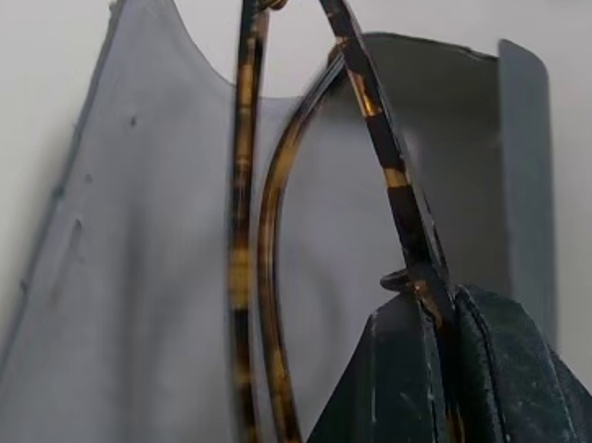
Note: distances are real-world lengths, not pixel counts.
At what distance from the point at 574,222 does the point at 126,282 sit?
0.105 meters

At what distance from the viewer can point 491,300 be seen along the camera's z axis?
0.261 ft

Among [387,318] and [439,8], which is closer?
[387,318]

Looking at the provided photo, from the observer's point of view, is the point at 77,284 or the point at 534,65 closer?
the point at 77,284

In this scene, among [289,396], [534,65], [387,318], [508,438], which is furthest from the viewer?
[534,65]

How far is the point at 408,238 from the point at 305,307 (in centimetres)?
5.3

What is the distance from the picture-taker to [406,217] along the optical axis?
3.83 inches

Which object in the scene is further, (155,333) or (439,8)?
(439,8)

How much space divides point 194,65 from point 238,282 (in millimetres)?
66

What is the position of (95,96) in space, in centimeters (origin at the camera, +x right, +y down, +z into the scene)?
(-5.1, -3.2, 17.4)

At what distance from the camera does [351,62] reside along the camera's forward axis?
0.109 m

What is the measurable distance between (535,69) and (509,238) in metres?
0.055

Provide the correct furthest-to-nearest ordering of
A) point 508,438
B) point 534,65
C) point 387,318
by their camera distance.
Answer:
point 534,65
point 387,318
point 508,438

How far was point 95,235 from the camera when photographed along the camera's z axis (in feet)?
0.472

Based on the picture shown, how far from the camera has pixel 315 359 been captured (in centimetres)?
13.6

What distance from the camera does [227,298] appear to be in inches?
5.72

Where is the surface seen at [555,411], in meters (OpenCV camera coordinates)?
(0.027, 0.020, 0.063)

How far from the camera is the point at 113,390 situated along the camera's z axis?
0.433ft

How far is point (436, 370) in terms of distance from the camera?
2.76 inches

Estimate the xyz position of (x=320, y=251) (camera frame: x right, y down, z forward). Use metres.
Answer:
(0.006, 0.007, 0.149)

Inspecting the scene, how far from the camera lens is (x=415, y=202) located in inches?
3.87

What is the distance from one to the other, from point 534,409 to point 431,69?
12.5 centimetres

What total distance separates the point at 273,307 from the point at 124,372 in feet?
0.107
